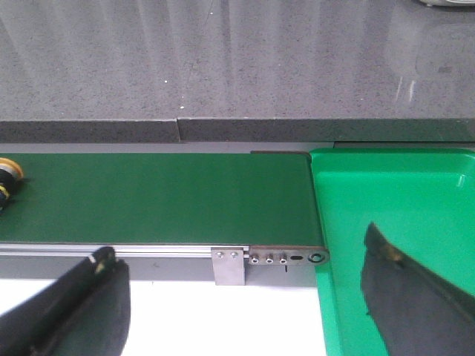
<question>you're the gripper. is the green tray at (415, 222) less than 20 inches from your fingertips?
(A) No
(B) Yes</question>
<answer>B</answer>
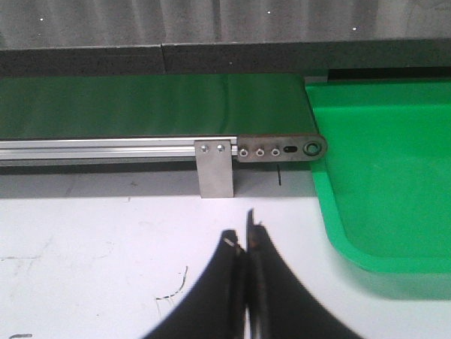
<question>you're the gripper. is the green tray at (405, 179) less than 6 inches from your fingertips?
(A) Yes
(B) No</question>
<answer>B</answer>
